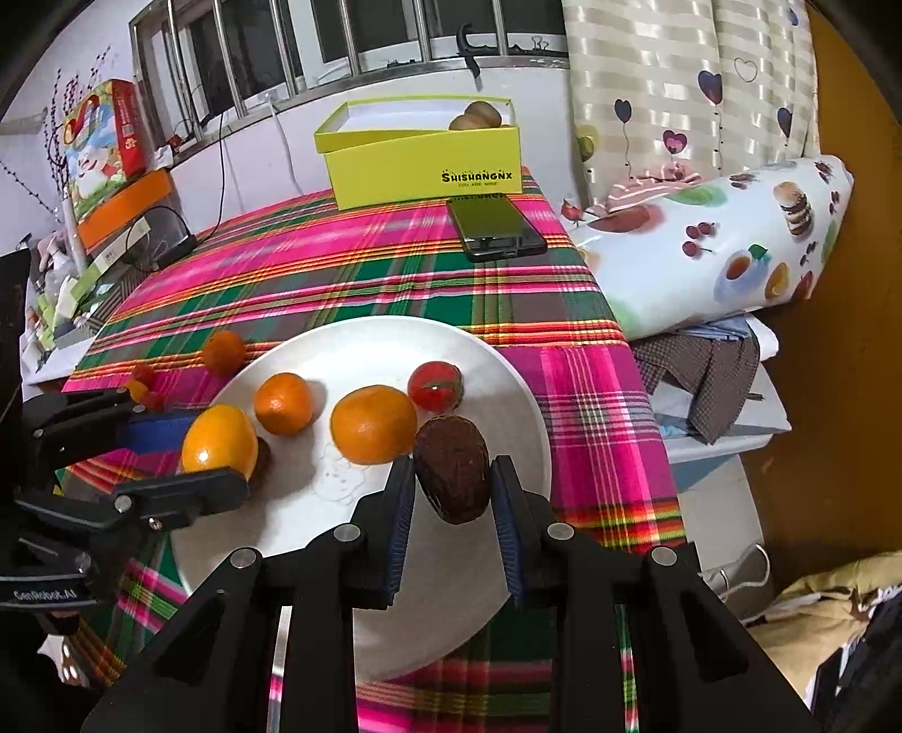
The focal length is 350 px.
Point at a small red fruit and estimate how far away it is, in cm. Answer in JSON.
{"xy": [436, 385], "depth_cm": 16.9}
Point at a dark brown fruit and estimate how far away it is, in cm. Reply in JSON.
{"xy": [452, 475], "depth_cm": 11.4}
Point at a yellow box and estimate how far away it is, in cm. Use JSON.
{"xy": [423, 158], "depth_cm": 38.9}
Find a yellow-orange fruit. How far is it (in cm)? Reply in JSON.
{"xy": [220, 440], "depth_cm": 10.9}
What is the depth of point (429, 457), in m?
0.12
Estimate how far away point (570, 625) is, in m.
0.05
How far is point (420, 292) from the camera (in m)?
0.27
